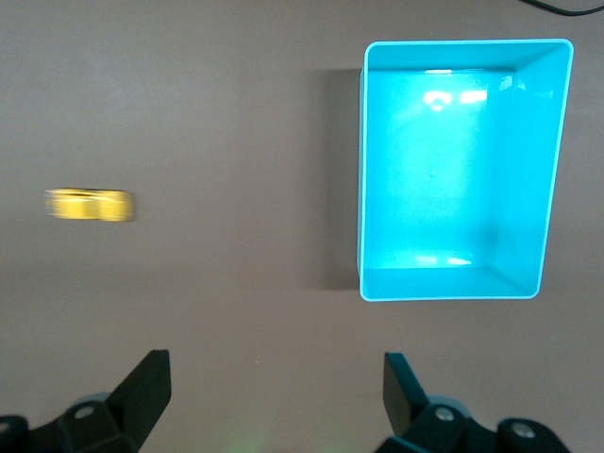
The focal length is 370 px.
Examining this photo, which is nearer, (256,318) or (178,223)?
(178,223)

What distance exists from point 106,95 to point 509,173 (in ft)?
1.973

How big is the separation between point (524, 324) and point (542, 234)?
0.211 metres

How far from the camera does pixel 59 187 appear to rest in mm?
553

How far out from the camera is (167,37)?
506mm

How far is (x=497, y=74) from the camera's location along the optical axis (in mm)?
519

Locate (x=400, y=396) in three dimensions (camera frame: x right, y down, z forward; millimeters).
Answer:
(32, 56, 121)

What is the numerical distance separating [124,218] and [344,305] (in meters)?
0.376

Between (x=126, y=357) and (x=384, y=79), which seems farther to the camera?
(x=126, y=357)

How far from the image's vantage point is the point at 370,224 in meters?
0.568

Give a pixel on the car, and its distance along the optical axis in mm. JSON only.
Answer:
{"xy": [90, 204], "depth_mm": 554}

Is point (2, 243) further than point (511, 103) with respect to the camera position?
Yes

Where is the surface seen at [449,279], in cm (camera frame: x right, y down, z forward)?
(21.6, 7.7, 54.0)

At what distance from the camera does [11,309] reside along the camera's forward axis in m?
0.599

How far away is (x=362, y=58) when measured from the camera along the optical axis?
20.20 inches

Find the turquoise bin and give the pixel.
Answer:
(362, 170)

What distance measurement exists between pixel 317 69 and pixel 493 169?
0.989 feet

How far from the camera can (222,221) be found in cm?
56.6

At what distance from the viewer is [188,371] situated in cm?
62.6
